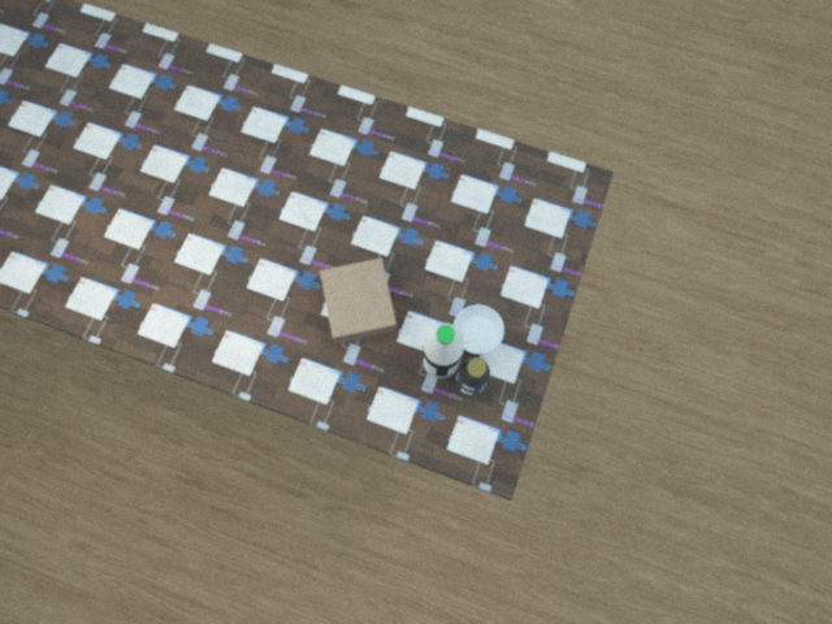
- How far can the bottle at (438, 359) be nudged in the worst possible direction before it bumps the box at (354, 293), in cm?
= 6.6
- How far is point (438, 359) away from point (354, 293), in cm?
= 23.2
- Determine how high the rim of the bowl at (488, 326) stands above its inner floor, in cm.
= 1.9
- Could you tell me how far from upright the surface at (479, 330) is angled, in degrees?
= 90
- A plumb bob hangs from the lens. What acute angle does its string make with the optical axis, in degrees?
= 17
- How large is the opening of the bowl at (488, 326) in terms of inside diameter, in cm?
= 9.0
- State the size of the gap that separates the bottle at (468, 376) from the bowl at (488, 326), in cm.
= 2.2
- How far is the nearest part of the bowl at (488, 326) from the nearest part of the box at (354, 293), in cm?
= 10.5
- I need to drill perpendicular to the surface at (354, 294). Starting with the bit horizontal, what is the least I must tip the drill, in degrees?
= 90
